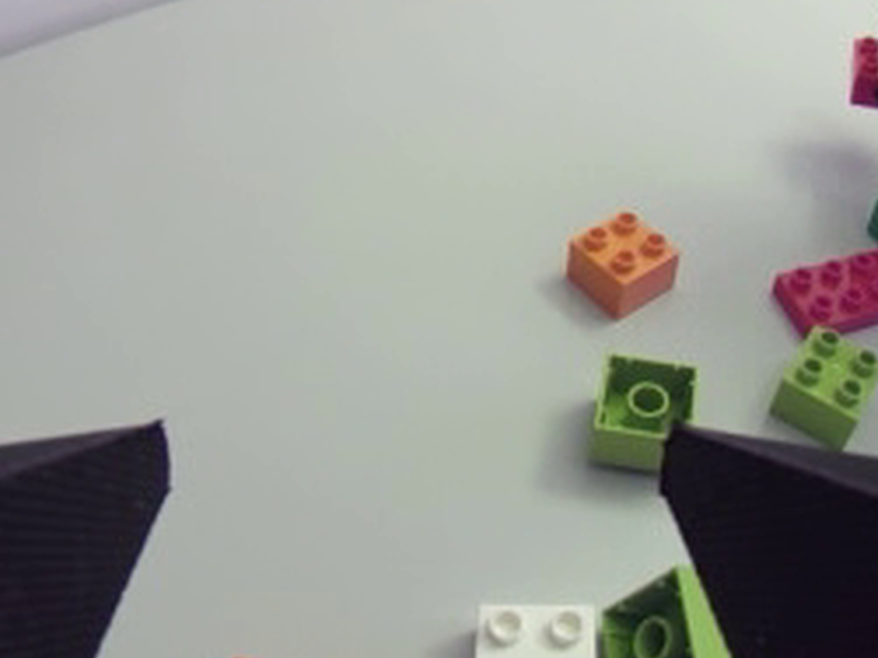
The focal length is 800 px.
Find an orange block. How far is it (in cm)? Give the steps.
Location: (624, 260)
Endpoints: (587, 232), (655, 293)
Apparent span = sqrt((655 - 587)^2 + (293 - 232)^2) = 91 px
Physical span: about 3.5 cm
Distance = focal length * physical span / apparent span = 800 * 3.5 / 91 = 30.8 cm
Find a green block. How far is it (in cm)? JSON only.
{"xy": [645, 400], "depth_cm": 24.6}
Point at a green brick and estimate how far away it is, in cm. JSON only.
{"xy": [834, 372], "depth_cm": 24.2}
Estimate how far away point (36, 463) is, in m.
0.073
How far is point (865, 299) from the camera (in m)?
0.276
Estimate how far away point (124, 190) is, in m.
0.382
